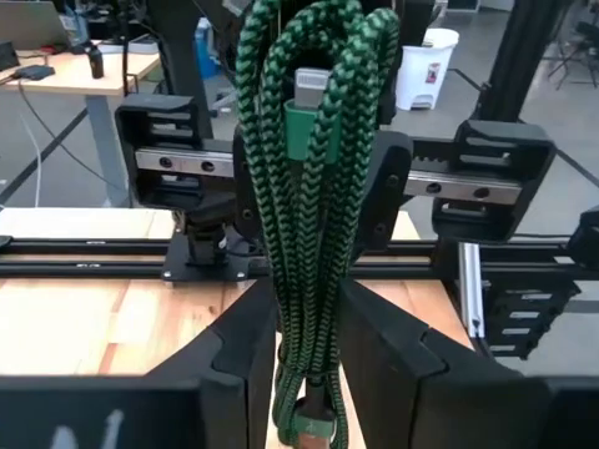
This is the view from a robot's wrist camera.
<question>I want to know how far the surface at (x=350, y=283) is from the camera. Give it in centimetres. Just the number.</question>
<answer>10.0</answer>
<question>Ranking the surface at (x=370, y=46) and the surface at (x=544, y=228) by distance from the camera, which comes out farther?</question>
<answer>surface at (x=544, y=228)</answer>
<question>Estimate the camera's range to the silver plug @ (x=312, y=87). Give it in centimetres. Just the number.</question>
<answer>8.9</answer>
<question>How far is the surface at (x=567, y=343) away from the silver plug @ (x=312, y=87), in centimetres? Just the number.</question>
<answer>197.1</answer>
<question>If I'm looking through this camera, how far away is the surface at (x=567, y=343), in centimetres? Just the number.</question>
<answer>167.1</answer>
<question>Could you check which is nearer to the camera, the surface at (x=585, y=347) or the surface at (x=514, y=200)?</question>
<answer>surface at (x=514, y=200)</answer>
